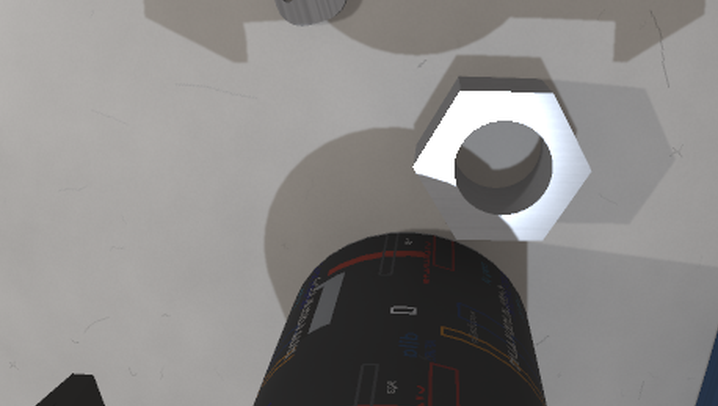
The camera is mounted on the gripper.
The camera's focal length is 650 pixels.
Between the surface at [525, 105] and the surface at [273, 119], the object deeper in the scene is the surface at [273, 119].
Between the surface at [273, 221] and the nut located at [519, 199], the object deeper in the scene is the surface at [273, 221].
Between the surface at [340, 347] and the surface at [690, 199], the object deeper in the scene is the surface at [690, 199].
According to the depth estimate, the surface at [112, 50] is 17.7 centimetres from the camera.
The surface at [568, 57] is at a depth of 16.3 centimetres.
